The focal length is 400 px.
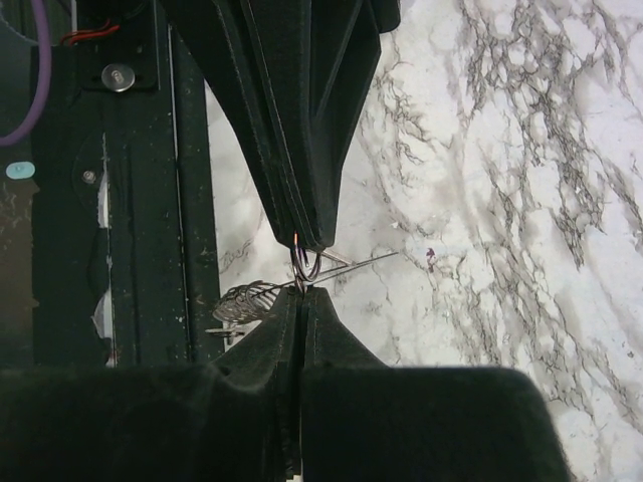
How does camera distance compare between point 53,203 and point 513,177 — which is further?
point 513,177

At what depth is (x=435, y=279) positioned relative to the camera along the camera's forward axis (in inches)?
15.55

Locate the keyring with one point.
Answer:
(302, 261)

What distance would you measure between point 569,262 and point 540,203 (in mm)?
71

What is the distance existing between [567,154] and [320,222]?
44.1 centimetres

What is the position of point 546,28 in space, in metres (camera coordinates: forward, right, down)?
(0.476, 0.271, -0.264)

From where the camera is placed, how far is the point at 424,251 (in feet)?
1.31

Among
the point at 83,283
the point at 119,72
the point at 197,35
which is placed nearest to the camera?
the point at 197,35

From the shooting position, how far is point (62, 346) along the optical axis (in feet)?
1.08

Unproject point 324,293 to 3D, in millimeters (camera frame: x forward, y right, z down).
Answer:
(133, 0, 17)

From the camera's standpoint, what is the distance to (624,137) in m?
0.47

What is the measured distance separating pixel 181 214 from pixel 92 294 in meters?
0.10

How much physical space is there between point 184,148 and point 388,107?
8.48 inches

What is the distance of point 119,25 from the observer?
383 mm

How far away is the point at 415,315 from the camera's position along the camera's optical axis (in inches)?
15.15

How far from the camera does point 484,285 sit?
40.2cm

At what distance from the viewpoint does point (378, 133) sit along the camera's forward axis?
1.359 feet

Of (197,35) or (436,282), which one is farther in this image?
(436,282)
